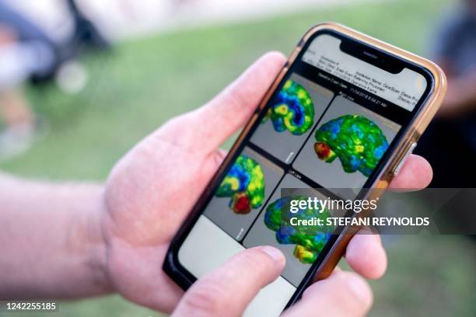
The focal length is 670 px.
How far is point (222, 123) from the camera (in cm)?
37.5
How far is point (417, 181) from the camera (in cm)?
32.9
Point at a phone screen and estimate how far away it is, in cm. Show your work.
Pixel: (306, 152)
Edges: (199, 276), (383, 54)
Span in pixels = √((383 - 199)² + (276 - 54)²) = 288 px
True span ≈ 14.9 cm
Depth = focal length · true span / span in pixels = 670 · 14.9 / 288 = 34.7 cm
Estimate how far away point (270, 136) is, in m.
0.359
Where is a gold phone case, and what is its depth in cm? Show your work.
Pixel: (398, 151)
Edges: (316, 279), (391, 46)
Span in pixels = √((391 - 316)² + (279 - 46)²) = 245 px
True span ≈ 11.8 cm
Depth = focal length · true span / span in pixels = 670 · 11.8 / 245 = 32.3 cm
